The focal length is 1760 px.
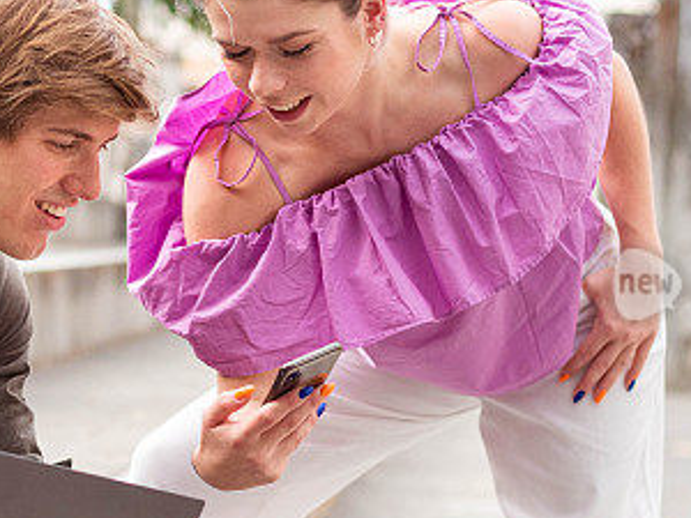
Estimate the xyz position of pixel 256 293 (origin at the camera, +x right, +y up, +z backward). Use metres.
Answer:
(-0.12, -0.05, -2.36)

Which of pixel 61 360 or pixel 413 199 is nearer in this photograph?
pixel 413 199

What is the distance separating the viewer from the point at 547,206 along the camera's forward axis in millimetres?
2432

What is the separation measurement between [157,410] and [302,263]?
4.08 metres

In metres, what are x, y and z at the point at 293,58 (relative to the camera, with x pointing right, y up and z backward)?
(-0.06, 0.25, -2.18)

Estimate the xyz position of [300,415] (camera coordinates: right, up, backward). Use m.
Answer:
(-0.06, -0.21, -2.38)

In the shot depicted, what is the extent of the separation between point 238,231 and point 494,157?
14.2 inches

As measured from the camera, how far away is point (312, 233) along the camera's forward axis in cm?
238

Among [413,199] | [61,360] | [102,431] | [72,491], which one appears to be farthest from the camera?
[61,360]

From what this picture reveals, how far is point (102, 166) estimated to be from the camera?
215 cm

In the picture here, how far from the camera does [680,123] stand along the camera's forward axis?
17131 millimetres

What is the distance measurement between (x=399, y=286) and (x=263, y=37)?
0.42 m

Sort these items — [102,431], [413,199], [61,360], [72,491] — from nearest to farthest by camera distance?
[72,491]
[413,199]
[102,431]
[61,360]

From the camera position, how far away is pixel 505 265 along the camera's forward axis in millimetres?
2436

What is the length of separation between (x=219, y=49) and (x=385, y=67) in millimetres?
286

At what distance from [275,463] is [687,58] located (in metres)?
15.1

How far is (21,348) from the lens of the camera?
241 cm

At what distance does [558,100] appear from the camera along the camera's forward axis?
2439 millimetres

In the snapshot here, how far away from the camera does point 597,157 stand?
251 centimetres

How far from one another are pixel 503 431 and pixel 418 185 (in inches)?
22.8

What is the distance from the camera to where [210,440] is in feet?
7.87

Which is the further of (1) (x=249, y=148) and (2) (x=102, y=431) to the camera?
(2) (x=102, y=431)

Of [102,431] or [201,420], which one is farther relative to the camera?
[102,431]
